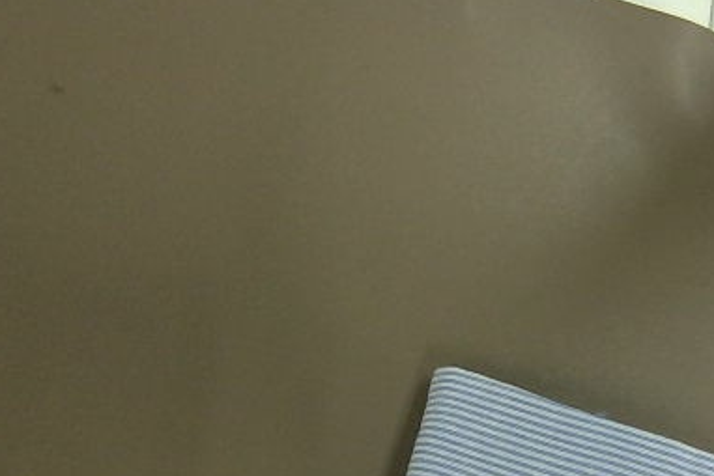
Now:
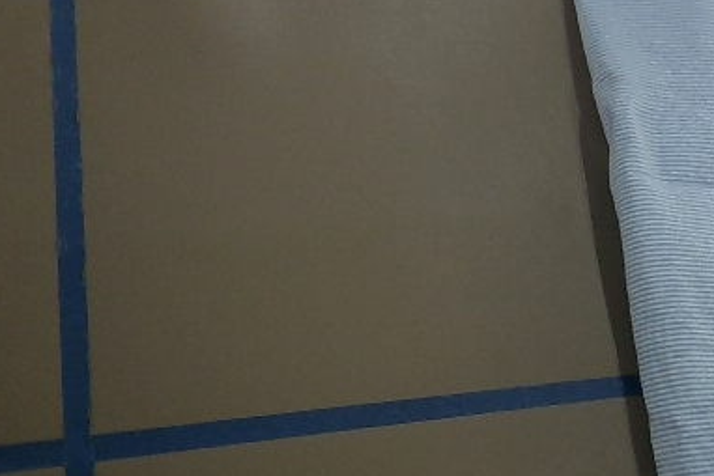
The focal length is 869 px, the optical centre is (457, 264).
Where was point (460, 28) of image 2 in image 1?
[170, 435]
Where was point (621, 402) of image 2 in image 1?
out of view
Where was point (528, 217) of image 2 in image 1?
out of view
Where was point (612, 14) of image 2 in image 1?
[484, 465]
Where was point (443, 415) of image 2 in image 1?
out of view
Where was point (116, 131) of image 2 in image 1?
out of view
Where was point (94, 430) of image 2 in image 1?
out of view
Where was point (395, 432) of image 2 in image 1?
out of view
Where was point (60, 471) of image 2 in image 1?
out of view
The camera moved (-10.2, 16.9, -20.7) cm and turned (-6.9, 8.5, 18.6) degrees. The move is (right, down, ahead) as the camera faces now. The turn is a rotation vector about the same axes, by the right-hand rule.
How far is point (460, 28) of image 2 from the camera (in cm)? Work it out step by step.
Match in image 1: (170, 435)
Lens distortion: small
Without the rotation = (170, 435) rotated by (6.9, -8.5, -18.6) degrees = (86, 443)
Parallax in y = 443 - 28 = 415 px
Pixels from centre = 443 - 264 = 179 px
Depth = (focal length * move down - pixels from centre * move ahead) / parallax = (869 * 16.9 - 179 * (-20.7)) / 415 = (14686.1 - (-3705.3)) / 415 = 18391.4 / 415 = 44.3 cm
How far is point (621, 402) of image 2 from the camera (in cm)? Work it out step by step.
Match in image 1: out of view, so can't triangulate
Depth by eye ~ 39.9 cm
